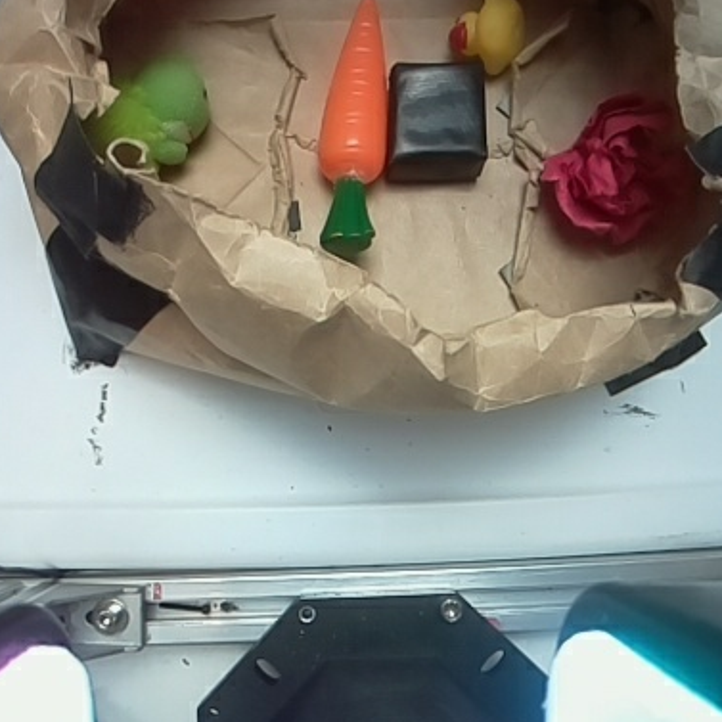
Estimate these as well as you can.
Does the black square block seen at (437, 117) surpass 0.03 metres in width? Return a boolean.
true
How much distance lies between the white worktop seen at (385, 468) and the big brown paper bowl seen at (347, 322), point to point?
0.127 metres
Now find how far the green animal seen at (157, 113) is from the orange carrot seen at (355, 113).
0.084 metres
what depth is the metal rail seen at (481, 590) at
0.278 metres
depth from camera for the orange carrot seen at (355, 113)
0.270 metres
